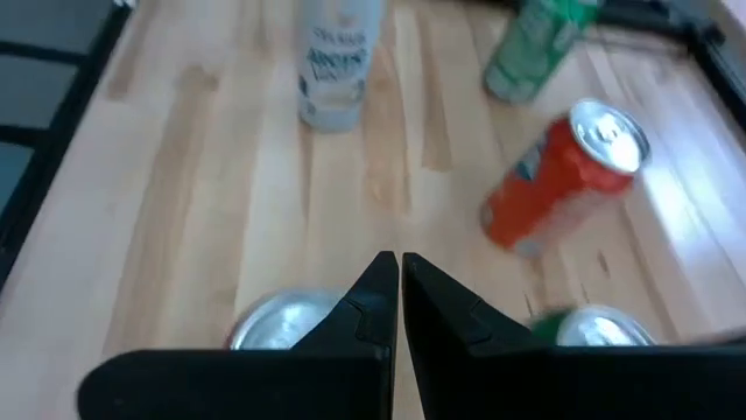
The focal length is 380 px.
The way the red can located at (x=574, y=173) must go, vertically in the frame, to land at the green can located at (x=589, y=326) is down.
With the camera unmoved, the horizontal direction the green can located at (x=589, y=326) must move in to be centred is left.
